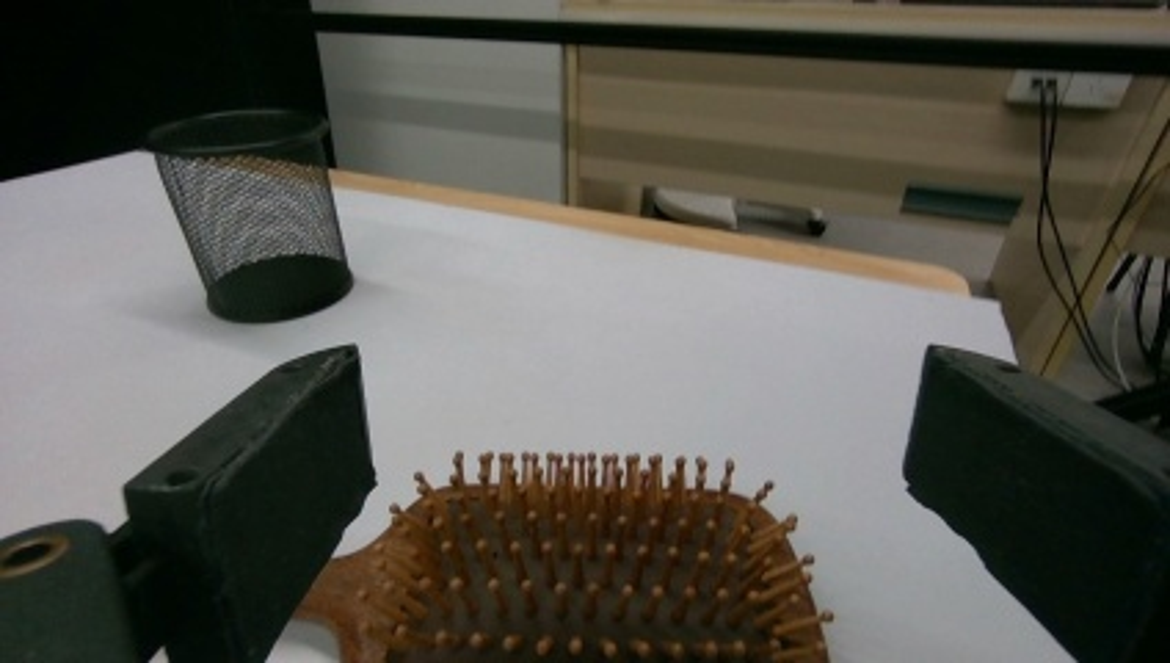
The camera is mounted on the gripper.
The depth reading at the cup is 29 centimeters.
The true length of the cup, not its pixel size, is 13 centimeters.
